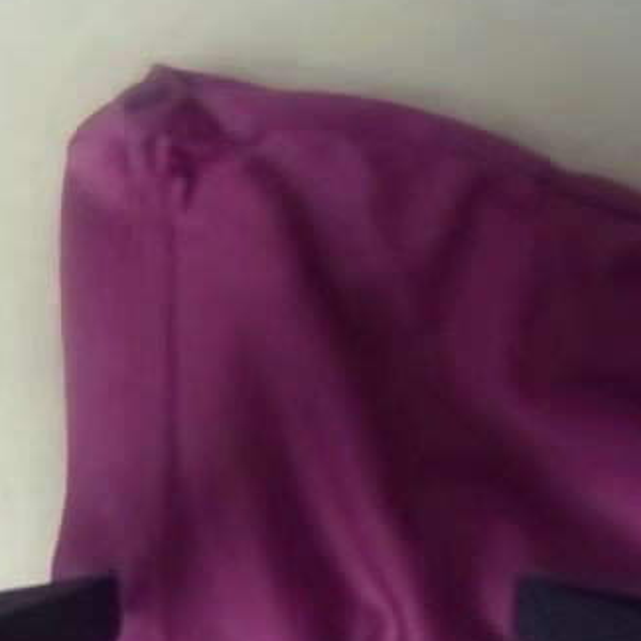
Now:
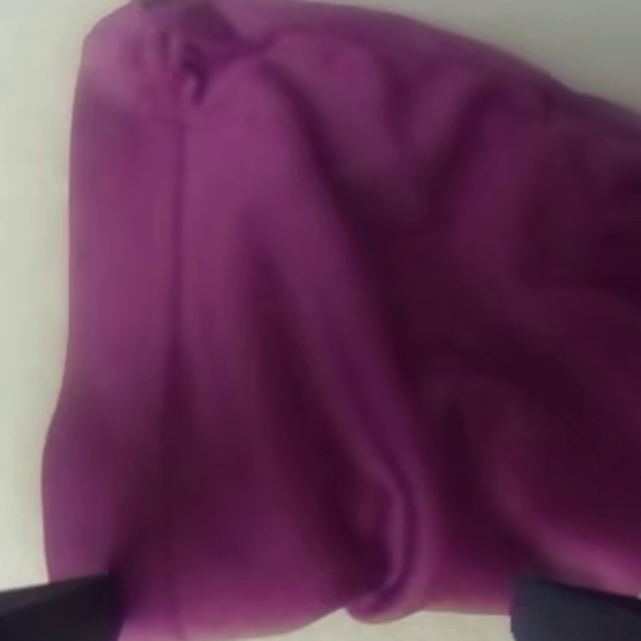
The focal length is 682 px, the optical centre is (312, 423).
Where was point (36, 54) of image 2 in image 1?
[22, 146]
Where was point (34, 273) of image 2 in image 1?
[31, 385]
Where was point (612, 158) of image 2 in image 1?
[604, 246]
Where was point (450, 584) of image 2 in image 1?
out of view
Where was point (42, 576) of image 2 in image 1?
out of view
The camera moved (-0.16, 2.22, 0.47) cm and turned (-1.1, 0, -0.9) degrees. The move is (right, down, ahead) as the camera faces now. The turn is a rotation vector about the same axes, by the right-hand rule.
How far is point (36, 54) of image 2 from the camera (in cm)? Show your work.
Same point in image 1: (22, 146)
Lens distortion: too large to triangulate
Depth ~ 15.8 cm
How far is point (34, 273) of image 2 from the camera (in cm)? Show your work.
Same point in image 1: (31, 385)
Lens distortion: too large to triangulate
Depth ~ 14.7 cm
